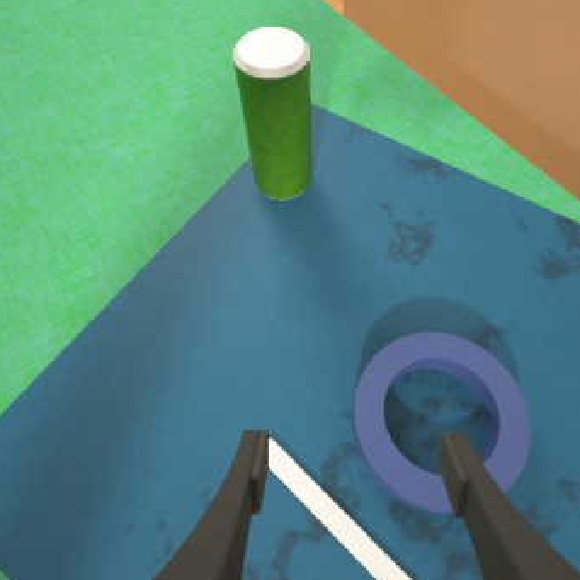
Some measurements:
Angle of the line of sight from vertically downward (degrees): 28
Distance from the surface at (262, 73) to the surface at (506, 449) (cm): 28.9
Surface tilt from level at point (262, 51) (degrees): 0
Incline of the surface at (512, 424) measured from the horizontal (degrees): 0
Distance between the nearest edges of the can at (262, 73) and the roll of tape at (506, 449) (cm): 16.4
